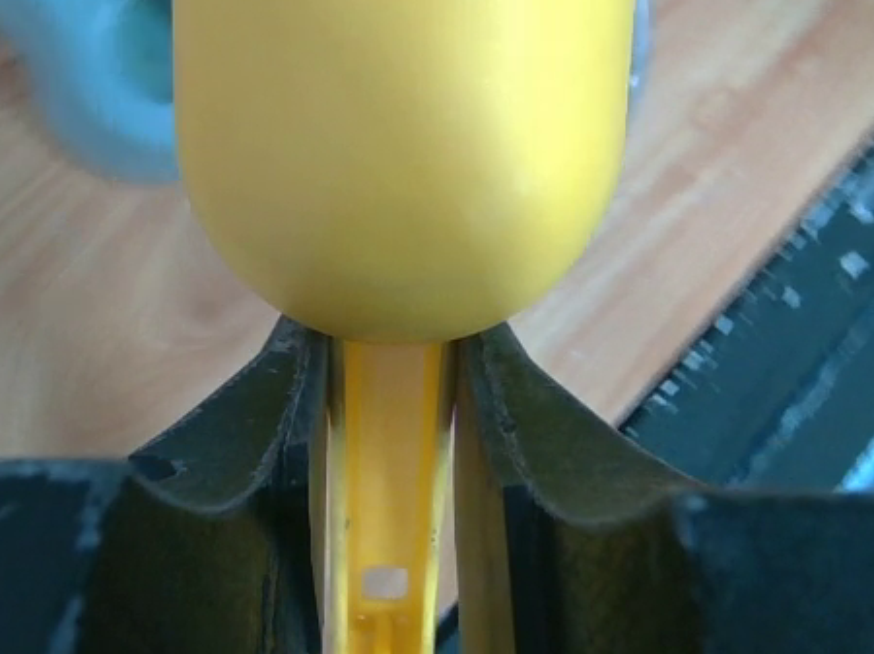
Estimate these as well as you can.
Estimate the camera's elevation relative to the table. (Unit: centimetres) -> It's 31.0 cm up.
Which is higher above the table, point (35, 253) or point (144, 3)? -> Point (144, 3) is higher.
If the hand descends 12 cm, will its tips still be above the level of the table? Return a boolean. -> true
